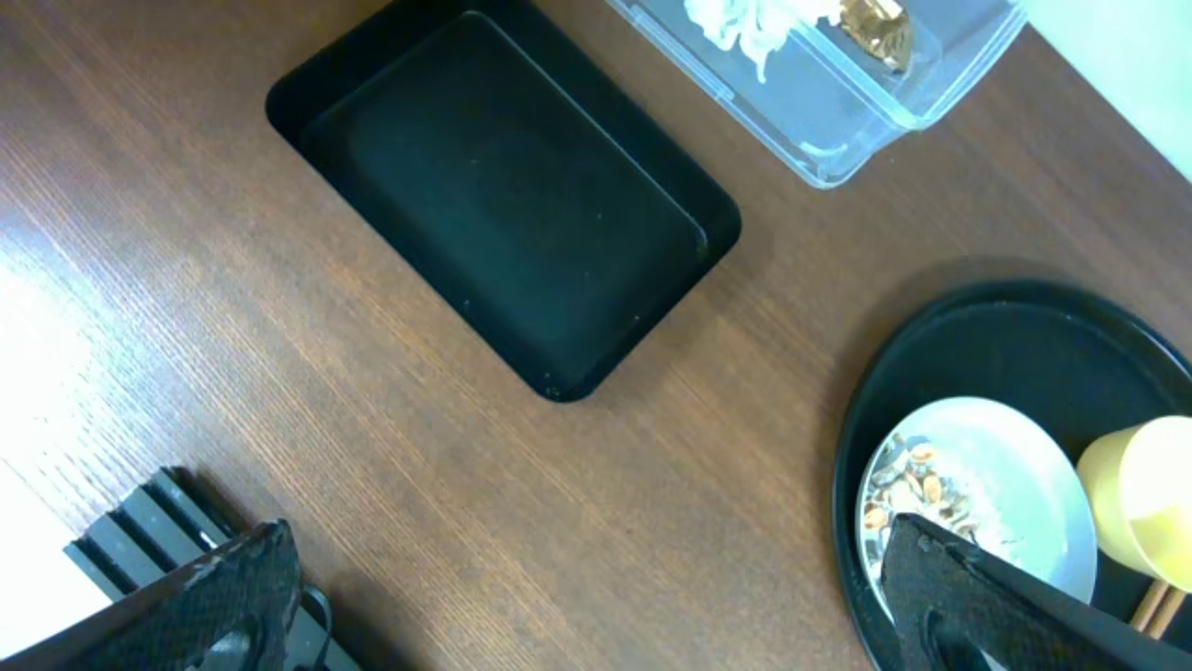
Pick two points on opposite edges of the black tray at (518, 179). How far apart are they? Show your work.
Physical span ≈ 19.0 cm
Edge pixels: (409, 261), (599, 72)
Apparent span = √((599 − 409)² + (261 − 72)²) = 268 px
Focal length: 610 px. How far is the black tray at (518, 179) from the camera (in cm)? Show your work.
Distance from the camera = focal length × physical span ÷ apparent span = 610 × 19.0 ÷ 268 = 43.2 cm
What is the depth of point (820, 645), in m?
0.399
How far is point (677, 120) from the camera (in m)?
0.455
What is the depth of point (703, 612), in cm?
38.8
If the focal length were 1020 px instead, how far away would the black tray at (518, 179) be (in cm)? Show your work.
Distance from the camera = focal length × physical span ÷ apparent span = 1020 × 19.0 ÷ 268 = 72.3 cm
